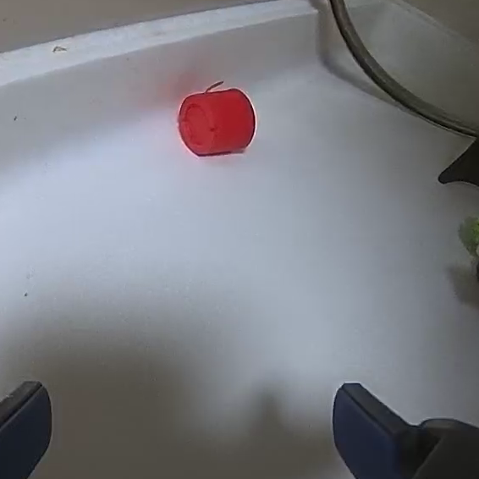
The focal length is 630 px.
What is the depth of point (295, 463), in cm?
21.5
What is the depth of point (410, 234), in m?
0.347
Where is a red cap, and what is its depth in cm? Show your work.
Position in the image: (216, 122)
Endpoints: (176, 126), (255, 116)
Span in the image = √((255 − 176)² + (126 − 116)²) = 80 px
Physical span ≈ 4.3 cm
Distance from the camera = focal length × physical span / span in the image = 630 × 4.3 / 80 = 33.9 cm
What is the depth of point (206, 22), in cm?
33.0
